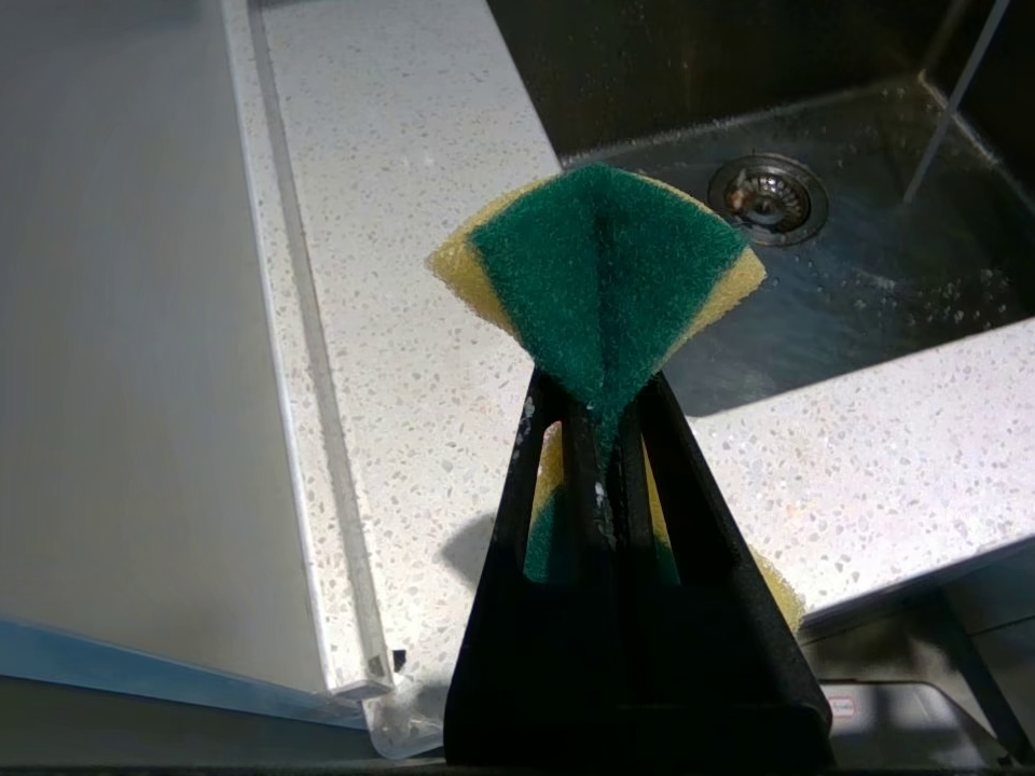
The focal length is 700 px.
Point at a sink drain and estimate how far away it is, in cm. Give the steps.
Location: (770, 201)
Endpoints: (728, 162), (814, 232)
Apparent span = sqrt((814 - 728)**2 + (232 - 162)**2) = 111 px
Physical span ~ 11.4 cm
Depth = focal length * physical span / apparent span = 700 * 11.4 / 111 = 71.9 cm
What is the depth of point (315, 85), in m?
0.463
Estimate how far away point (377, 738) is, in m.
0.268
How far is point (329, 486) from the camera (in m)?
0.290
